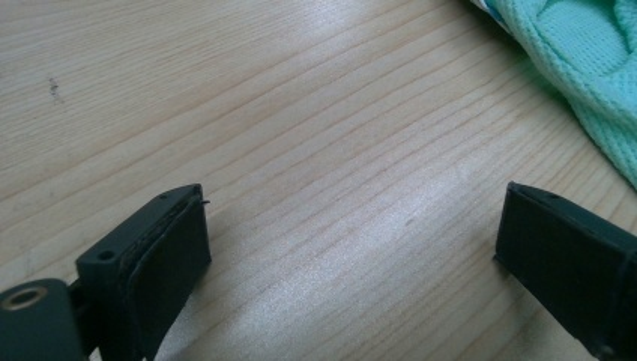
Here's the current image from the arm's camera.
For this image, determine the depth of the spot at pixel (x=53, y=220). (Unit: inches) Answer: about 4.2 inches
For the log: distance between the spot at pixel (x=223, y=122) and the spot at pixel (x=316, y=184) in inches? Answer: about 1.7 inches
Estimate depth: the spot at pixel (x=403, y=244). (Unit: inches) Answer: about 4.0 inches
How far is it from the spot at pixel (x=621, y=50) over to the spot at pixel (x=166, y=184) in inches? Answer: about 7.2 inches
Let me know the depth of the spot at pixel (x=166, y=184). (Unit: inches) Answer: about 4.4 inches
